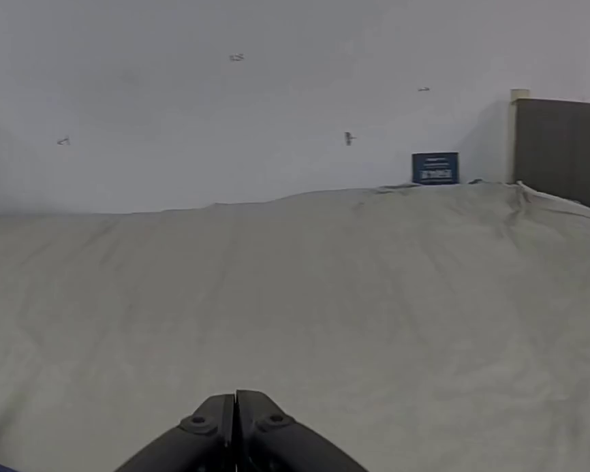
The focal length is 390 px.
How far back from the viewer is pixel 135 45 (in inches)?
42.70

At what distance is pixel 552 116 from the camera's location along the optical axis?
94.5 cm

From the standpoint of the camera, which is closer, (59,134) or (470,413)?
(470,413)

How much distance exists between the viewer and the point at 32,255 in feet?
2.649

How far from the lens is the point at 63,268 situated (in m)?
0.728

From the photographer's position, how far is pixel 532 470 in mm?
279

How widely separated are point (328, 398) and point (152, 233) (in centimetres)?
70.5

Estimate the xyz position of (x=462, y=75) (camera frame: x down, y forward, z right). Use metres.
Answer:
(-0.540, 1.189, 0.589)

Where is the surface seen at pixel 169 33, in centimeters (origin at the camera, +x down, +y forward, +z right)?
(-65.0, 108.2, -38.6)

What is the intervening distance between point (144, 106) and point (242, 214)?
1.670 ft

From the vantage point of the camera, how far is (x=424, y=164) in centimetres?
128.0

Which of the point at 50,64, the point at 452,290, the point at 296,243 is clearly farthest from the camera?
the point at 50,64

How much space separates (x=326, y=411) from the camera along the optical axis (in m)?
0.383

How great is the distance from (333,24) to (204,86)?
1.514ft

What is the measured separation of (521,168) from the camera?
3.703ft

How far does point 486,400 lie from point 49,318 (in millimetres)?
635

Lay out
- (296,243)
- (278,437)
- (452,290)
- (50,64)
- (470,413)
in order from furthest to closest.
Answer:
(50,64) > (296,243) > (452,290) > (470,413) > (278,437)

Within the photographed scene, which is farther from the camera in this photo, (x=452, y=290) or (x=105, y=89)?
(x=105, y=89)

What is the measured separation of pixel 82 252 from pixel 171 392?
1.864ft

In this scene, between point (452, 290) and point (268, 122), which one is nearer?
point (452, 290)

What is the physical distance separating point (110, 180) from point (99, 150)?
0.364 feet

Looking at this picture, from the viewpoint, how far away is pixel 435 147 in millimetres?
1264

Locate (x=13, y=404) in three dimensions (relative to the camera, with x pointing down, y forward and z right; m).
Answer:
(0.209, 0.352, -0.331)
